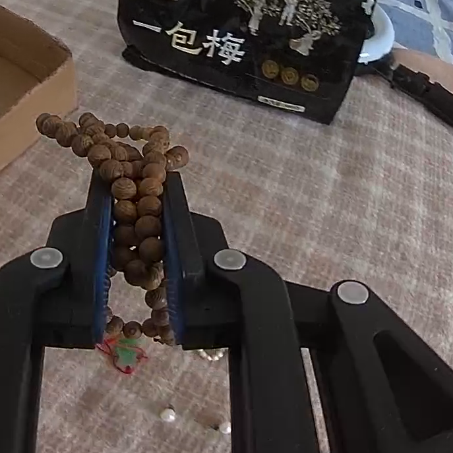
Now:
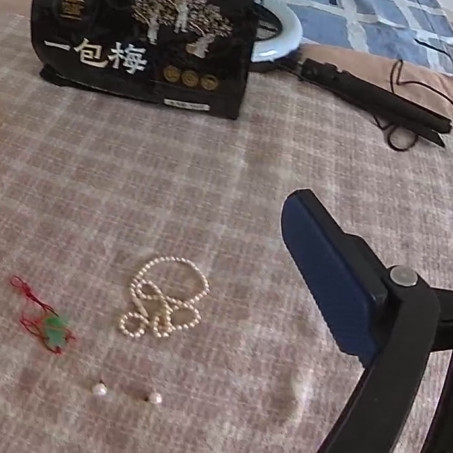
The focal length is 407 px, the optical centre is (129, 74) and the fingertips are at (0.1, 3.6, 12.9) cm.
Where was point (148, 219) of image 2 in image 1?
[236, 229]
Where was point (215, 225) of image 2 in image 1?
[305, 240]
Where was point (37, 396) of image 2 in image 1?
[98, 417]
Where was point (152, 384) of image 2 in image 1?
[224, 412]
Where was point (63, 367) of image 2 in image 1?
[131, 389]
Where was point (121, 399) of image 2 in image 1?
[189, 427]
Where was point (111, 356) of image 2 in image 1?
[185, 379]
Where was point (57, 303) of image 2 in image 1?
[130, 318]
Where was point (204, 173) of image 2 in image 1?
[296, 181]
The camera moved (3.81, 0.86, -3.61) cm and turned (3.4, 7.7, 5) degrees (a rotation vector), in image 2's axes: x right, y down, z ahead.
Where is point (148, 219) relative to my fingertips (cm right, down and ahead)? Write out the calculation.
In image 1: (236, 229)
Lens distortion: too large to triangulate
Depth ~ 32.7 cm
Right of the camera ~ 1.6 cm
Down from the camera ~ 12.2 cm
Offset = (right, down, depth) - fingertips = (1.6, 12.2, 32.7) - (0.1, 3.6, 12.9) = (1.5, 8.6, 19.8) cm
Would closing now pinch that exact spot? no
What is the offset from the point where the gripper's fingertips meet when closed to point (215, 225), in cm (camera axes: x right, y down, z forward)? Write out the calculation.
In image 1: (305, 240)
Lens distortion: too large to triangulate
Depth ~ 32.0 cm
Right of the camera ~ 7.3 cm
Down from the camera ~ 12.6 cm
Offset = (right, down, depth) - fingertips = (7.3, 12.6, 32.0) - (0.1, 3.6, 12.9) = (7.2, 9.0, 19.1) cm
Would closing now pinch that exact spot? no
